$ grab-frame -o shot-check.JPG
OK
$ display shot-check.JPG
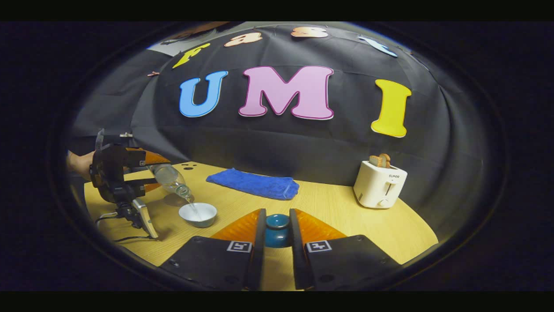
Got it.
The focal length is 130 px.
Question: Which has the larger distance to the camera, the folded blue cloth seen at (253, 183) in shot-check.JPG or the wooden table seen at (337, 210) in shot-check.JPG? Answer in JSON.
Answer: {"answer": "folded blue cloth"}

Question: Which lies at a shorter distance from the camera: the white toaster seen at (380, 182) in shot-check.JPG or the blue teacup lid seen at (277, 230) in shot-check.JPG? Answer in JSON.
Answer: {"answer": "blue teacup lid"}

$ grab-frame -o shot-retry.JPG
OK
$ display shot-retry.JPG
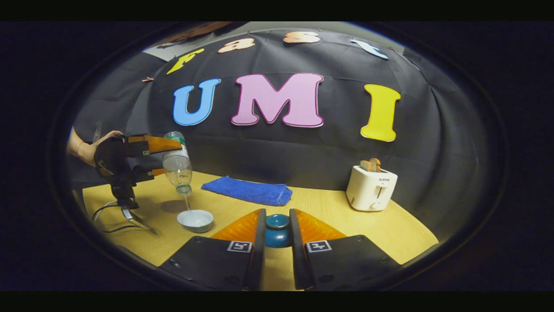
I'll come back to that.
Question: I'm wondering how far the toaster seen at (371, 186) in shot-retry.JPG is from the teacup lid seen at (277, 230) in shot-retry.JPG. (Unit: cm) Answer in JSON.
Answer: {"answer_cm": 35.2}

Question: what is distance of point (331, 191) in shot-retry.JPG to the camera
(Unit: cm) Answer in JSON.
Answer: {"answer_cm": 53.0}

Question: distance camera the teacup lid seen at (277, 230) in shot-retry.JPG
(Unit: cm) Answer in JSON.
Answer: {"answer_cm": 10.6}

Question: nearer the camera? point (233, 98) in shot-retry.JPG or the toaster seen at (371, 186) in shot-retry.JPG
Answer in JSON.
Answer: {"answer": "toaster seen at (371, 186) in shot-retry.JPG"}

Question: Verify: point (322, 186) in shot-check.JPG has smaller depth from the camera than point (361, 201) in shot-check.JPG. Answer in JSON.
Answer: {"answer": false}

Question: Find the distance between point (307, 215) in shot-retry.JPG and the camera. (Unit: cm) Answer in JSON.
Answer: {"answer_cm": 12.1}

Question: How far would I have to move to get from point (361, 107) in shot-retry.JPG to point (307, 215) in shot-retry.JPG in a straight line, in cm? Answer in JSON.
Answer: {"answer_cm": 53.1}

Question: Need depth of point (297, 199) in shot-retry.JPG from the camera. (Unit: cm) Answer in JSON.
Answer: {"answer_cm": 44.9}

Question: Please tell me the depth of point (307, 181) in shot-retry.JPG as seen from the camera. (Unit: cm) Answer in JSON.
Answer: {"answer_cm": 55.5}

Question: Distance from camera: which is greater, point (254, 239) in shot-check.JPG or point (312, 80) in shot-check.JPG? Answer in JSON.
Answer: {"answer": "point (312, 80) in shot-check.JPG"}

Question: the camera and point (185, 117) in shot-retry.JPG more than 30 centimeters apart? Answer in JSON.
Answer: {"answer": true}

